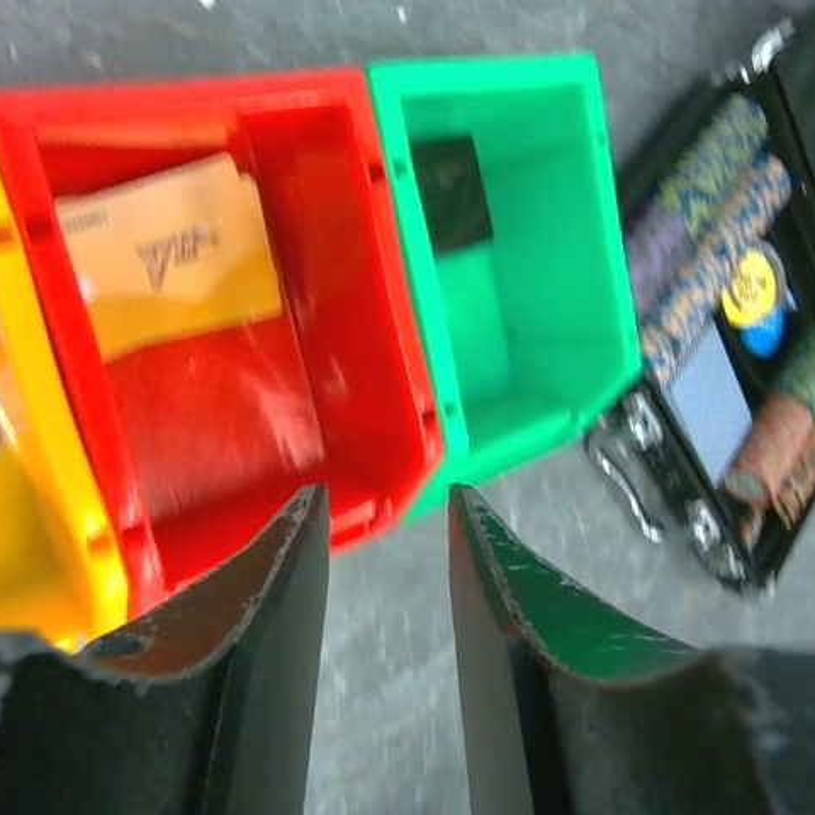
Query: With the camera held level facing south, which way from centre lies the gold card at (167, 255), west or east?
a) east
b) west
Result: a)
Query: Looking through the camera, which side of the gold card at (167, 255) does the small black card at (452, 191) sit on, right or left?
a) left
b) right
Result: b)
